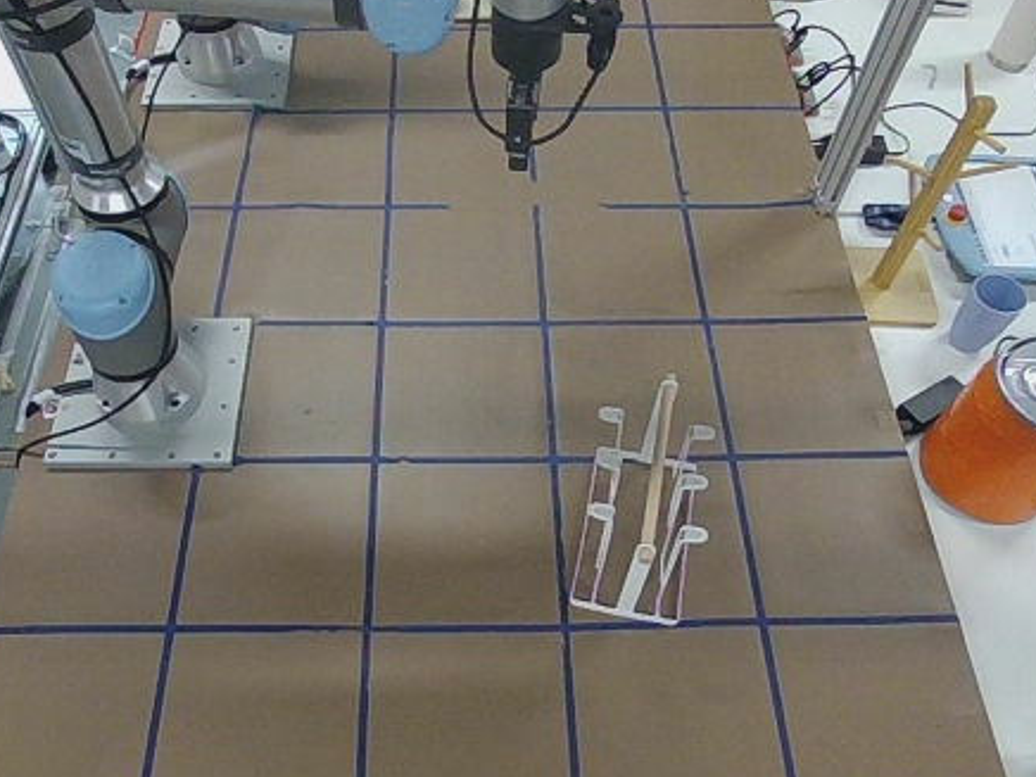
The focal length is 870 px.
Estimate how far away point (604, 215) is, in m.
1.405
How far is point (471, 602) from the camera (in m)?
1.079
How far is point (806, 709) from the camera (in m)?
1.007
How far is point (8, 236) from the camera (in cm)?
231.3
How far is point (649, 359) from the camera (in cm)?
126.0
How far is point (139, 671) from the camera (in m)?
1.036
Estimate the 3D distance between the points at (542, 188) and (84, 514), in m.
0.879
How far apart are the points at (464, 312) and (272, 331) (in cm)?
28.8
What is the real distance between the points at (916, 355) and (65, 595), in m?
1.279
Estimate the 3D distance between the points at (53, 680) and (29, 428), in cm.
37.7
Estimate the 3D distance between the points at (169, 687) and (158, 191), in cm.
60.8
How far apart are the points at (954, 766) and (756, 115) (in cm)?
111.3
